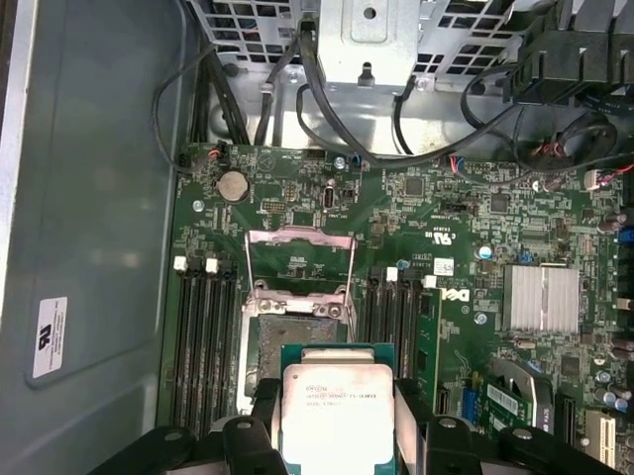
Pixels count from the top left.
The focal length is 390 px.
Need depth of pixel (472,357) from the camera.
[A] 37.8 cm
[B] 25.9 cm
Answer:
B
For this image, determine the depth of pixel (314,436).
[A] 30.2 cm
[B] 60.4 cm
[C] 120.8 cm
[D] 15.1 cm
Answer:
D
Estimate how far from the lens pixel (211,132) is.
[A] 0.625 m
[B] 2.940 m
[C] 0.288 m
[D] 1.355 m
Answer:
C
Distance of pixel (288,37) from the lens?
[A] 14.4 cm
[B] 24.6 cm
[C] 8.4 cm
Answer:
B
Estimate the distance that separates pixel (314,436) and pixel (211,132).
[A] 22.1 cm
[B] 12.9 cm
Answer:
A
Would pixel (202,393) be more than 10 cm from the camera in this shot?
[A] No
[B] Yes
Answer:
B
